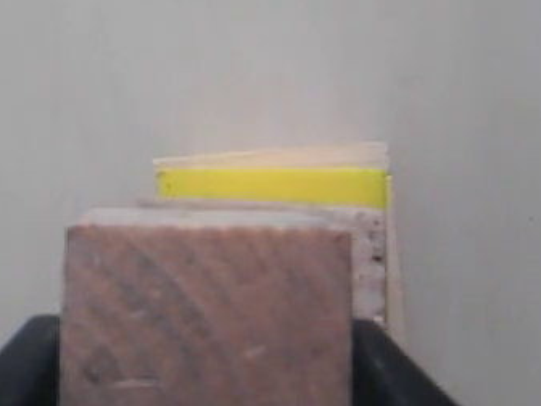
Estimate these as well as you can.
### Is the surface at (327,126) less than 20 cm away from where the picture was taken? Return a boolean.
false

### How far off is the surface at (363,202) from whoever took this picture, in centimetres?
20.3 cm

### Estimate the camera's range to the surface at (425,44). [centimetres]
34.4 cm

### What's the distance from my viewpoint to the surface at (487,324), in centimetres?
34.4 cm

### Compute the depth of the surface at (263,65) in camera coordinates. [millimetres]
347 mm

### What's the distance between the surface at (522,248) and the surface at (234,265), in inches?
10.3 in

